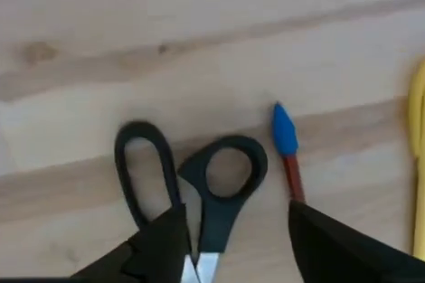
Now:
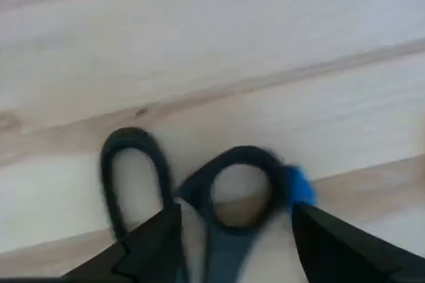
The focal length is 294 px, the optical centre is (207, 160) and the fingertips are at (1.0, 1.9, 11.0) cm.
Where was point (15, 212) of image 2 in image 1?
[49, 134]
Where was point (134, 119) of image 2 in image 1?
[157, 55]
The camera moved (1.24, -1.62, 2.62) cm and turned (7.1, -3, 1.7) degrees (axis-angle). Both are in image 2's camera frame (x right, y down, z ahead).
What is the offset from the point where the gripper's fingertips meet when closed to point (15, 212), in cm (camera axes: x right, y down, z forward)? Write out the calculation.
Match in image 1: (49, 134)
Lens distortion: small
With the camera's turn undone = (49, 134) rotated by (-7.1, 3, -1.7) degrees = (69, 175)
Parallax in x = 69 - 15 = 54 px
Pixels from centre = 69 - 207 = -138 px
Depth = (focal length × move right - pixels from centre × move ahead) / parallax = (294 × 1.24 - (-138) × 2.62) / 54 = (364.56 - (-361.56)) / 54 = 726.12 / 54 = 13.4 cm
Right of the camera = (x - centre x) × depth / focal length = (15 - 207) × 13.4 / 294 = -8.8 cm
Down from the camera = (y - centre y) × depth / focal length = (212 - 160) × 13.4 / 294 = 2.4 cm
From the fingertips = (right, down, depth) - fingertips = (-8.8, 2.4, 13.4) - (1.0, 1.9, 11.0) = (-9.8, 0.5, 2.4) cm
Would the fingertips close on that exact spot? no
